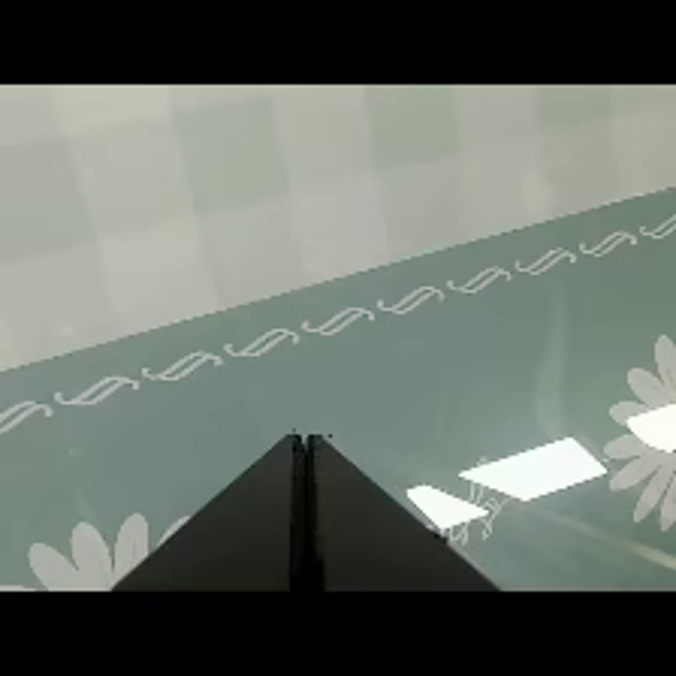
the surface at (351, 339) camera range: 321 millimetres
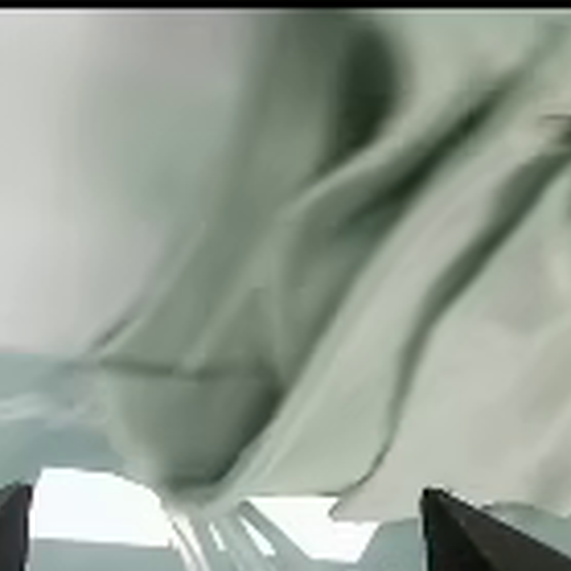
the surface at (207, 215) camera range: 263 millimetres
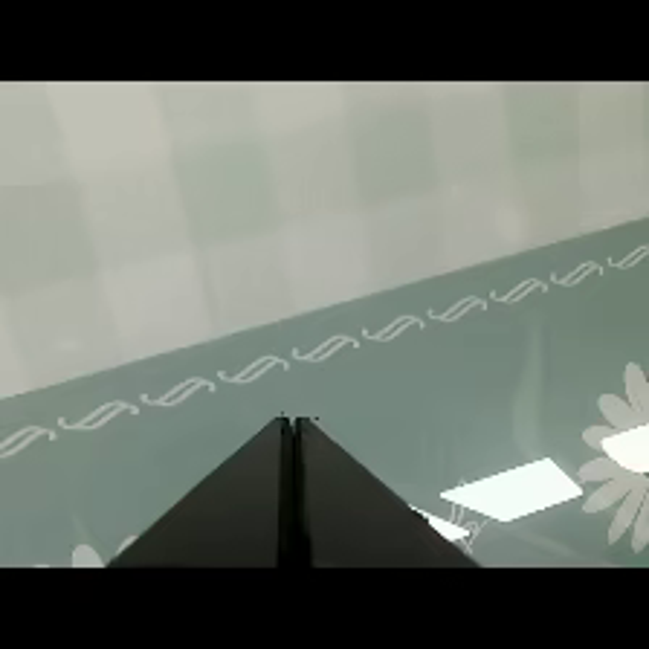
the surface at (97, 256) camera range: 284 millimetres
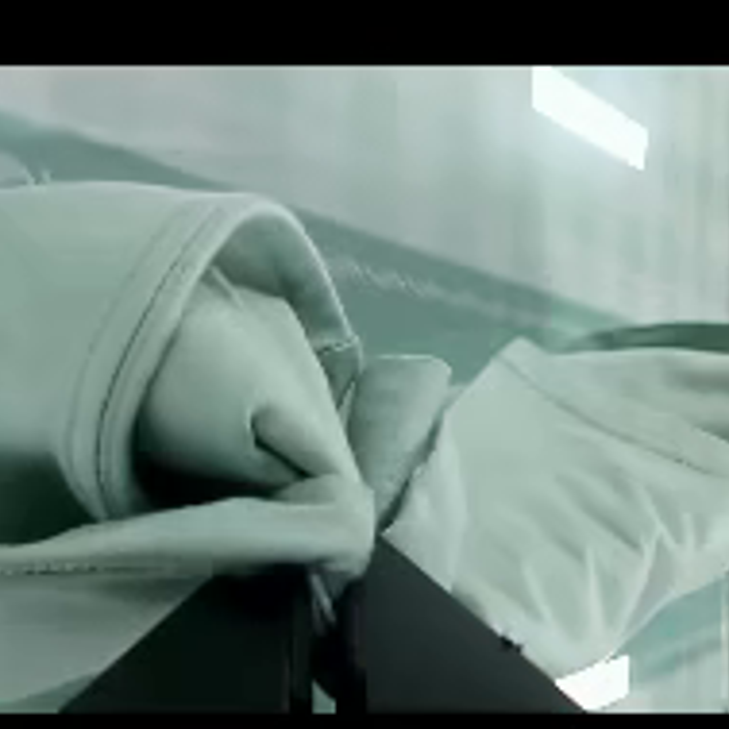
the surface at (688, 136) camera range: 797 millimetres
